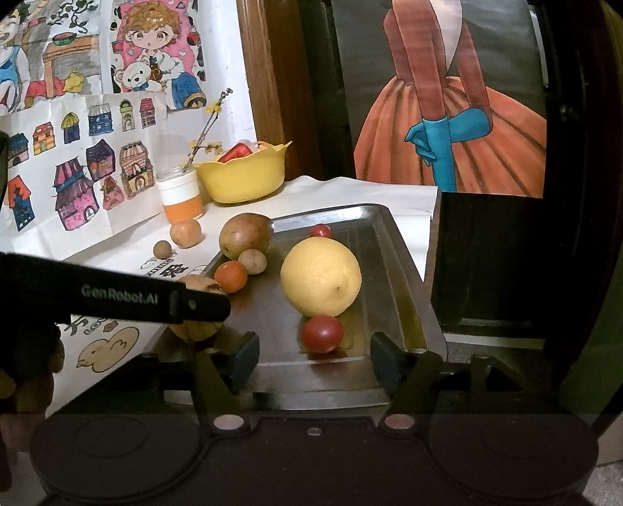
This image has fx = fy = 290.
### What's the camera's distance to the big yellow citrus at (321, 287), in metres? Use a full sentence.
Looking through the camera, the big yellow citrus at (321, 287) is about 0.181 metres away.

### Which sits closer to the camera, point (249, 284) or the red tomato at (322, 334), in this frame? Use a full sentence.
From the camera's viewpoint, the closer of point (249, 284) and the red tomato at (322, 334) is the red tomato at (322, 334).

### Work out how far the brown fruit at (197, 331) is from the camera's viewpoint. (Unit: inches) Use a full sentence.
The estimated depth of the brown fruit at (197, 331) from the camera is 7.6 inches.

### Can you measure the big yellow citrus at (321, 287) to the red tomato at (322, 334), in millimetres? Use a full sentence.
The straight-line distance between the big yellow citrus at (321, 287) and the red tomato at (322, 334) is 30 millimetres.

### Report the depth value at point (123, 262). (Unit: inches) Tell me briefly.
The distance between the lens and point (123, 262) is 15.5 inches.

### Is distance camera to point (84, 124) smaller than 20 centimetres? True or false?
false

